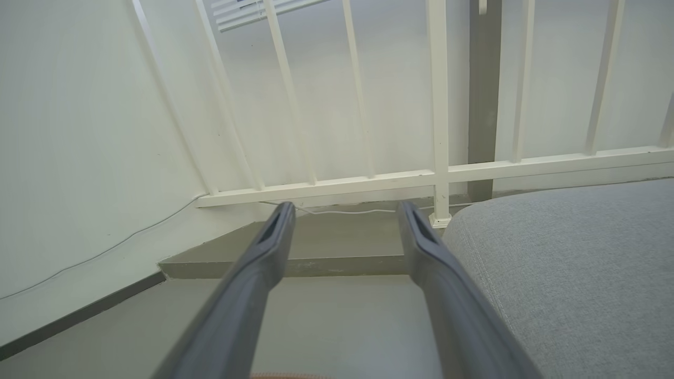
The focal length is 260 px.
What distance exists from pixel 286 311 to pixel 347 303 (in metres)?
0.170

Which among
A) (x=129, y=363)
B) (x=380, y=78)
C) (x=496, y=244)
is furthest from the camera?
(x=380, y=78)

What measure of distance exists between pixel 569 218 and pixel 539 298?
0.143m

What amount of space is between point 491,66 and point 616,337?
77.7cm

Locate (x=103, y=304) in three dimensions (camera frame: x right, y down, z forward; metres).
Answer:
(-0.797, 0.397, 0.846)

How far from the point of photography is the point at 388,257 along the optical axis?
0.726 metres

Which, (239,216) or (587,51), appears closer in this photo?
(587,51)

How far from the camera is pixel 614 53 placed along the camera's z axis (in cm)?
53.9

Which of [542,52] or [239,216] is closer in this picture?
[542,52]

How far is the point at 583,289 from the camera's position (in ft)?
0.762

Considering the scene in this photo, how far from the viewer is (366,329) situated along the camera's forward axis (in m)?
0.611

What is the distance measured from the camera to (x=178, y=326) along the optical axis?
726 mm

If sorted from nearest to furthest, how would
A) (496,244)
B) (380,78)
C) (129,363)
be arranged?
(496,244) → (129,363) → (380,78)

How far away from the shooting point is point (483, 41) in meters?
0.722

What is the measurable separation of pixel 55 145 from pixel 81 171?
94 millimetres

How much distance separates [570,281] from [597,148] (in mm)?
630

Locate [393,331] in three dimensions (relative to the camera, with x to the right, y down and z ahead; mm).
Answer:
(133, 333, 592)

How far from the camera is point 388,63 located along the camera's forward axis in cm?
85.7

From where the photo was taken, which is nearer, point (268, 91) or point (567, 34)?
point (567, 34)

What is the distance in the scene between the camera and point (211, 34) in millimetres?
694

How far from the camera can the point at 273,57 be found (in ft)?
2.964

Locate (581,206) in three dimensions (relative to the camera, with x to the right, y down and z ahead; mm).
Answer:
(329, 23, 332)

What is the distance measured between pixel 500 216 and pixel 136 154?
3.244 ft
